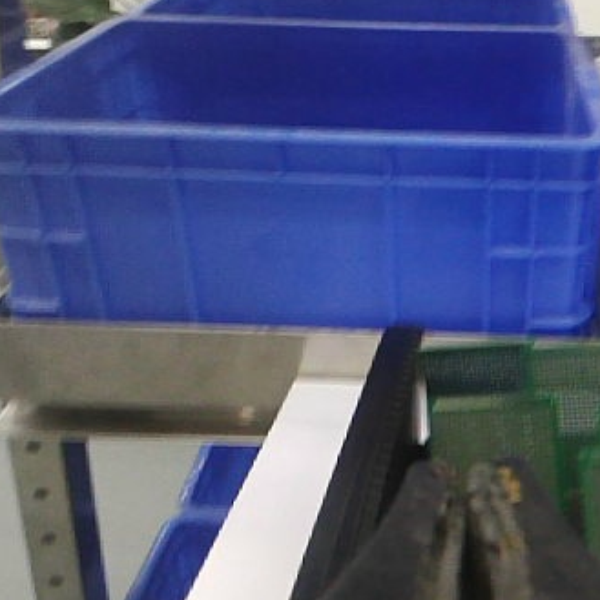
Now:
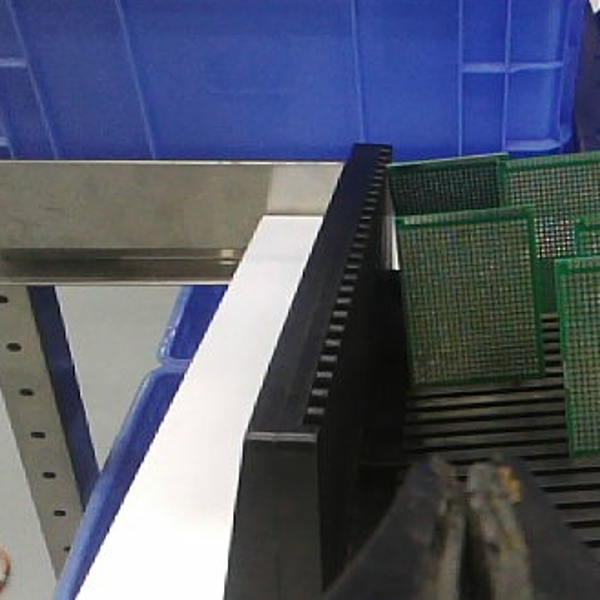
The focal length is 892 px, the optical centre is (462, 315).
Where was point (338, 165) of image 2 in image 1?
[370, 339]
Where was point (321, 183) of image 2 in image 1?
[352, 351]
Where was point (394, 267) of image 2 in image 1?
[424, 439]
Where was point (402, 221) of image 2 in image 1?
[433, 402]
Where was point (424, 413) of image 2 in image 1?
hidden
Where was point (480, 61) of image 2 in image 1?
[506, 246]
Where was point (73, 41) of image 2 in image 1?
[131, 219]
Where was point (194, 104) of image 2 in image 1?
[237, 277]
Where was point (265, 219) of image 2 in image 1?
[297, 383]
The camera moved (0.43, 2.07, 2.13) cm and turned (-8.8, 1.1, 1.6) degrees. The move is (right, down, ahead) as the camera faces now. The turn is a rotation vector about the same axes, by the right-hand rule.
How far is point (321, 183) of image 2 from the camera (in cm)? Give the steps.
Same point in image 1: (352, 351)
Lens distortion: small
Without the rotation = (352, 351) rotated by (8.8, -1.1, -1.6) degrees = (333, 217)
Shift in y = 217 - 183 = 34 px
Pixels from centre = 217 - 315 = -98 px
Depth = (focal length · move down - pixels from centre · move ahead) / shift = (892 · 2.07 - (-98) · 2.13) / 34 = (1846.44 - (-208.74)) / 34 = 2055.18 / 34 = 60.4 cm
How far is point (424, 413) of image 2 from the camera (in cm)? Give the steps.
Same point in image 1: hidden, so can't triangulate
Depth by eye ≈ 37.4 cm
